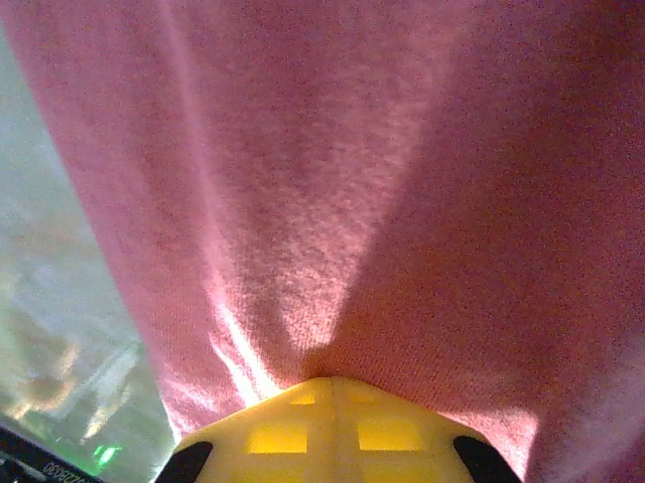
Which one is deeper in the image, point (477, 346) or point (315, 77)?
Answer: point (477, 346)
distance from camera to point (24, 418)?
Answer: 22.7 cm
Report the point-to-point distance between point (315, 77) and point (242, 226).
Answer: 3.2 cm
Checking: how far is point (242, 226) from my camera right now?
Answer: 7.7 cm
